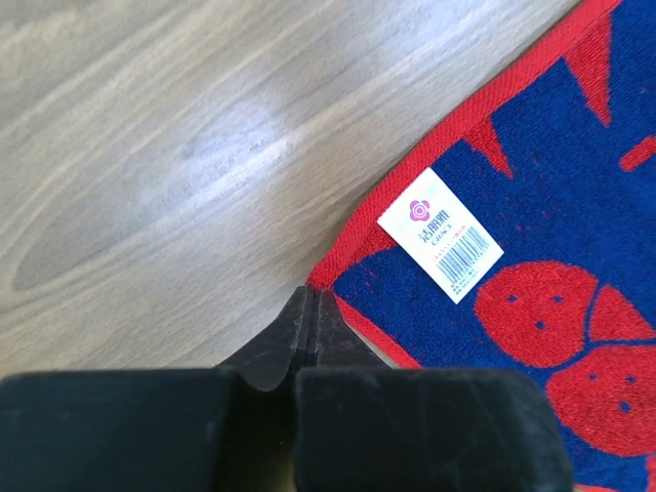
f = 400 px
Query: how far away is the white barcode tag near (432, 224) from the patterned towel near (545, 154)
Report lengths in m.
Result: 0.052
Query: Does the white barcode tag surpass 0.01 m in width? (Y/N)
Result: Y
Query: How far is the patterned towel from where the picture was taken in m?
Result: 0.155
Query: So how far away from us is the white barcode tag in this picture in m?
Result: 0.160
